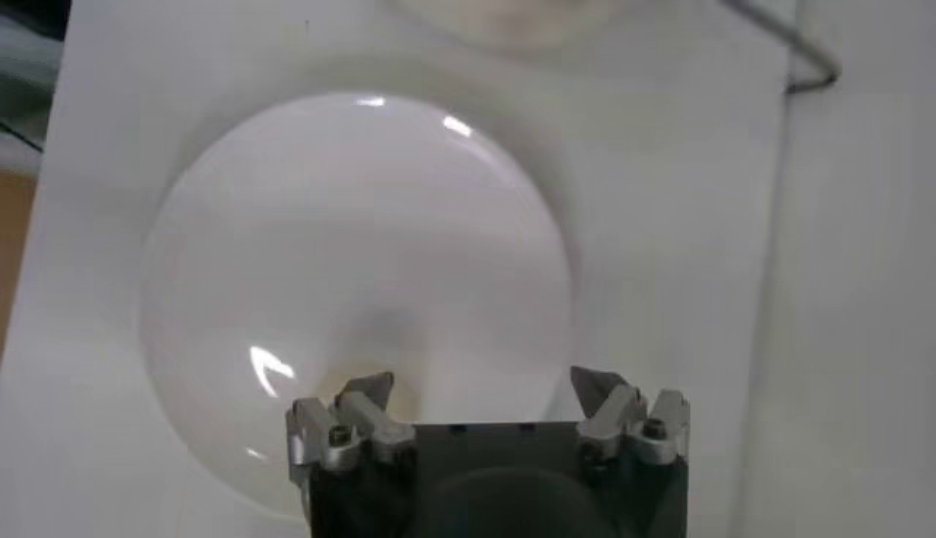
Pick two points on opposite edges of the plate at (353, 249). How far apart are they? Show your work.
Real span ≈ 31.0 cm
Edges: (148, 368), (544, 208)
Apparent span = sqrt((544 - 148)^2 + (368 - 208)^2) = 427 px
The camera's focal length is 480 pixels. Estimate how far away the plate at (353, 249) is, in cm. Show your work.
Depth = focal length * real span / apparent span = 480 * 31.0 / 427 = 34.8 cm
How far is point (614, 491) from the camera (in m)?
0.132
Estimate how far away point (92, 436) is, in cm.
34.2
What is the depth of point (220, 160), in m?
0.337
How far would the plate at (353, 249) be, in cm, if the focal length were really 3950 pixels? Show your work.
Depth = focal length * real span / apparent span = 3950 * 31.0 / 427 = 286.8 cm
